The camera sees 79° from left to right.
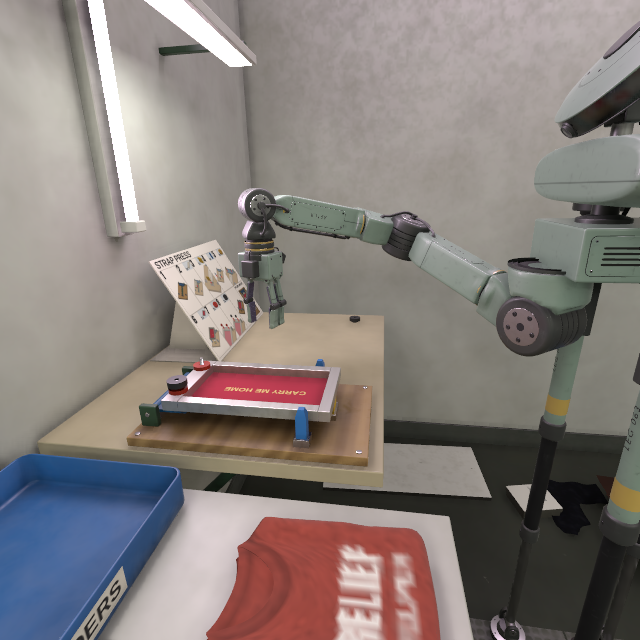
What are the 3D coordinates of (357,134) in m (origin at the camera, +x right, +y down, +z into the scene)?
(0.160, -0.791, 1.656)

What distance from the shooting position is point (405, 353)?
76.28 inches

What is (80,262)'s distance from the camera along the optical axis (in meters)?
0.794

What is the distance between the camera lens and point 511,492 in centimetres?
163.4

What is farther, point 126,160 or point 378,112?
point 378,112

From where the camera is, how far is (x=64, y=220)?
0.751 meters

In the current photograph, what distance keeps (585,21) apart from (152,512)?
201.5 centimetres

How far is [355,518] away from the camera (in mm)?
585

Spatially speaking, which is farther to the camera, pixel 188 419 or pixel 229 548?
pixel 188 419

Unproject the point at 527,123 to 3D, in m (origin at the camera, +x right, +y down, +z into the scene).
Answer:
(0.827, -0.783, 1.547)

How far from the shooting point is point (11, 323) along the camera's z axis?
65.0 cm

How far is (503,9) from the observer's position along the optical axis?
1445 mm

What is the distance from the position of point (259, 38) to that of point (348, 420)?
5.375 ft

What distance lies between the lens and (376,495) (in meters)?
1.694

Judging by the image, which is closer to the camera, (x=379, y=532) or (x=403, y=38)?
(x=379, y=532)

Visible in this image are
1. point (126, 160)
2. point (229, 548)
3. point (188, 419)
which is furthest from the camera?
point (126, 160)

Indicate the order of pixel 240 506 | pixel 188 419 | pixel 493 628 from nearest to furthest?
pixel 240 506
pixel 188 419
pixel 493 628

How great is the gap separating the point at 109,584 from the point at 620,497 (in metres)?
0.746

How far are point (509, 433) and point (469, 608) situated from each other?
95.1cm

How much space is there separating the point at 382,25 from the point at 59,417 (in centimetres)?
171.7

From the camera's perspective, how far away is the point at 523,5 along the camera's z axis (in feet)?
4.698

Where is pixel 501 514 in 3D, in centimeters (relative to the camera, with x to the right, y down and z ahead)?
(74.0, 79.3, 158.2)

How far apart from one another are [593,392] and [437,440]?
77.0 centimetres
